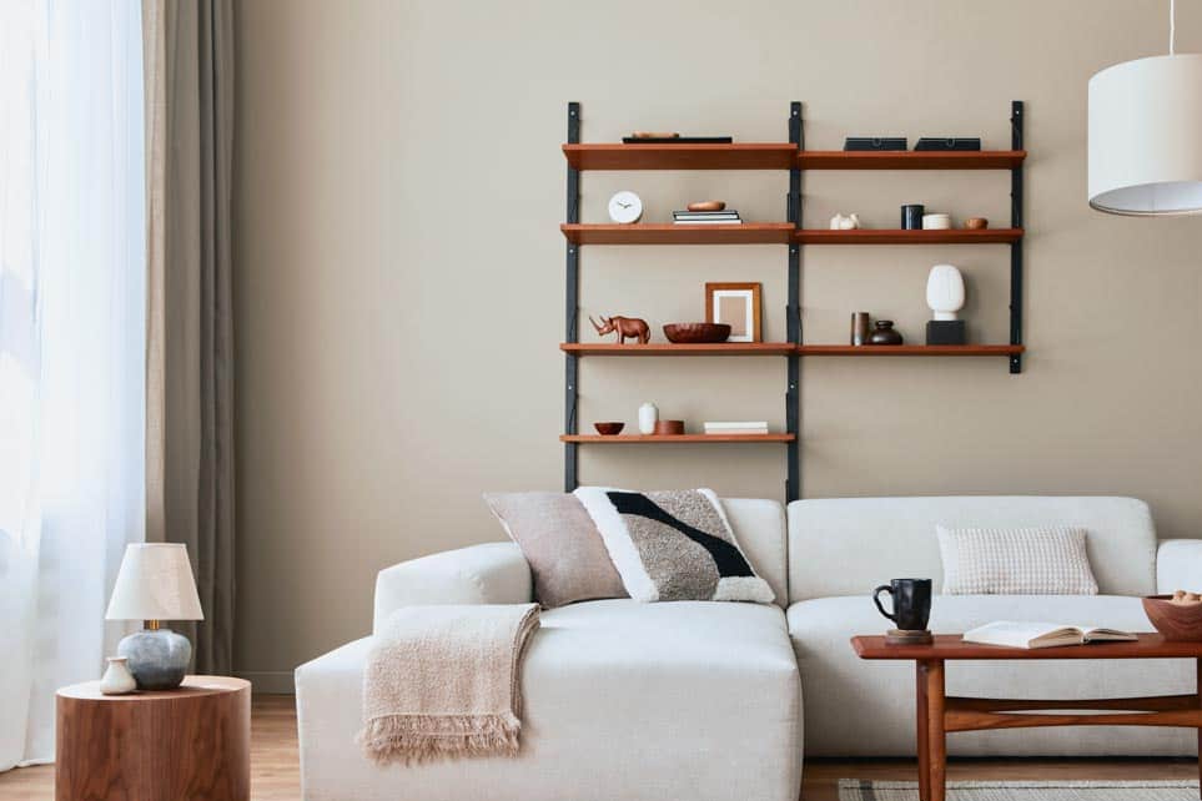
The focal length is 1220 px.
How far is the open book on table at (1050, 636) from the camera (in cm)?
245.5
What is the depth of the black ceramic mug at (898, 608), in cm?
255.1
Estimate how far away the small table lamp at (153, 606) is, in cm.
251.8
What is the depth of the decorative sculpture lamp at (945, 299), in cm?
421.5
